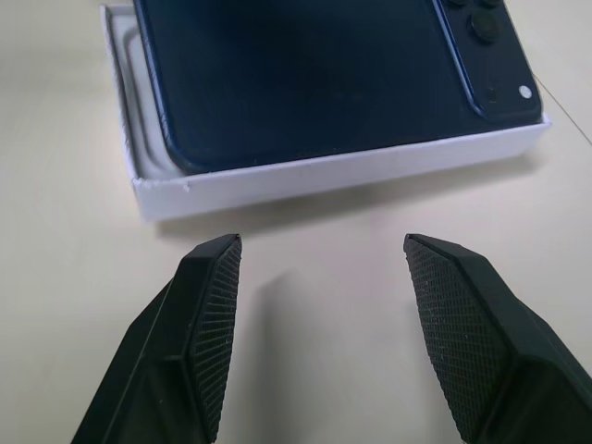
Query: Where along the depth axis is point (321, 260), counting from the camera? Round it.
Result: 0.14 meters
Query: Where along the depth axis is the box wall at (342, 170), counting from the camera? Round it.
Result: 0.13 meters
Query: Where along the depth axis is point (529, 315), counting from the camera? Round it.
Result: 0.06 meters
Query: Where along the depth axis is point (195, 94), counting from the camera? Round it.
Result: 0.11 meters
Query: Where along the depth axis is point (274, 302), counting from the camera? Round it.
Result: 0.12 meters
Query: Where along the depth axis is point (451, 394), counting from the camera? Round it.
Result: 0.07 meters
